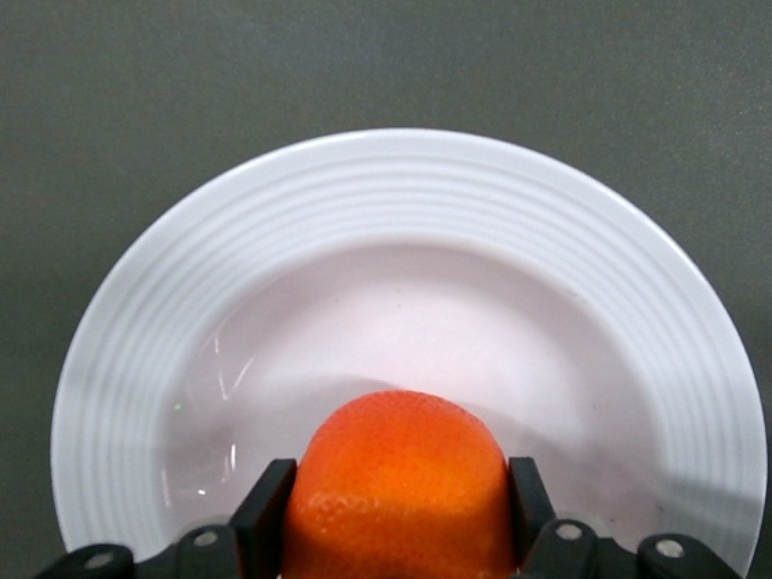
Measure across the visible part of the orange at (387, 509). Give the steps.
Physical span ≈ 5.6 cm
Edge pixels: (286, 509), (508, 509)
Span in the image = 508 - 286 = 222 px
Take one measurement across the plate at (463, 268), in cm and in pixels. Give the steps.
Physical span ≈ 20.4 cm
Edge pixels: (73, 339), (744, 354)
Span in the image = √((744 - 73)² + (354 - 339)²) = 671 px
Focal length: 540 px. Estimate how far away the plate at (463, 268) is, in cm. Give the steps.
Distance from the camera = focal length × physical span / span in the image = 540 × 20.4 / 671 = 16.4 cm
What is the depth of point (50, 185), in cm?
18.1
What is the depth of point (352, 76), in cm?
17.3
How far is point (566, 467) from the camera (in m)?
0.190
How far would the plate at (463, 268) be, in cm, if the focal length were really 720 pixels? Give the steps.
Distance from the camera = focal length × physical span / span in the image = 720 × 20.4 / 671 = 21.9 cm
